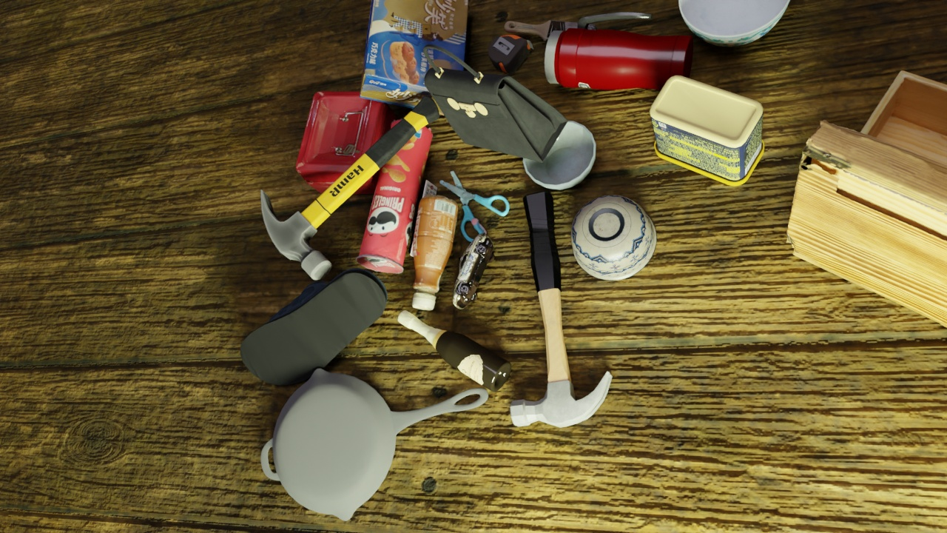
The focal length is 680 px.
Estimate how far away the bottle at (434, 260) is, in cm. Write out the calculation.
Edges: (442, 196), (421, 310)
Physical span across the line of sight: about 17.2 cm
Apparent span = sqrt((442 - 421)^2 + (310 - 196)^2) = 116 px
Distance = focal length * physical span / apparent span = 680 * 17.2 / 116 = 100.8 cm
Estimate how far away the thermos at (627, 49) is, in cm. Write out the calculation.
Edges: (544, 51), (692, 51)
Physical span across the line of sight: about 21.3 cm
Apparent span = 692 - 544 = 148 px
Distance = focal length * physical span / apparent span = 680 * 21.3 / 148 = 97.9 cm
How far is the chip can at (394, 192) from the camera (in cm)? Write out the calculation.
Edges: (423, 128), (389, 273)
Physical span across the line of sight: about 23.0 cm
Apparent span = sqrt((423 - 389)^2 + (273 - 128)^2) = 149 px
Distance = focal length * physical span / apparent span = 680 * 23.0 / 149 = 105.0 cm
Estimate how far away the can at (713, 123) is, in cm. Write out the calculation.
Edges: (651, 105), (764, 148)
Physical span across the line of sight: about 15.7 cm
Apparent span = sqrt((764 - 651)^2 + (148 - 105)^2) = 121 px
Distance = focal length * physical span / apparent span = 680 * 15.7 / 121 = 88.2 cm
